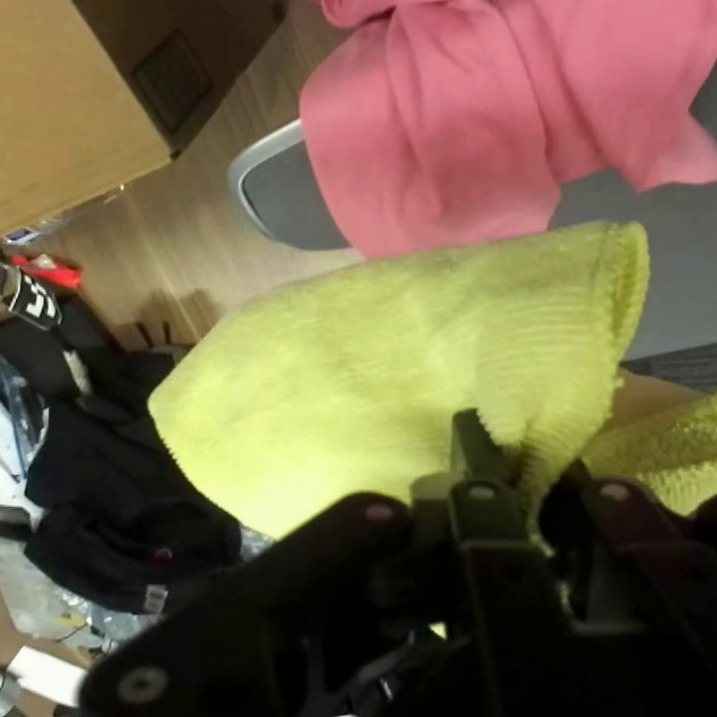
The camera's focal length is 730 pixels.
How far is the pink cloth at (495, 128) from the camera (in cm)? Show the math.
Actual size ≈ 15.0 cm
Opposite edges: (303, 128), (702, 128)
Apparent size = 702 - 303 = 399 px
Distance = focal length · actual size / apparent size = 730 · 15.0 / 399 = 27.4 cm
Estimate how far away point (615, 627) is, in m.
0.097
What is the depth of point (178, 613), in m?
0.096
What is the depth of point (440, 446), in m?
0.168
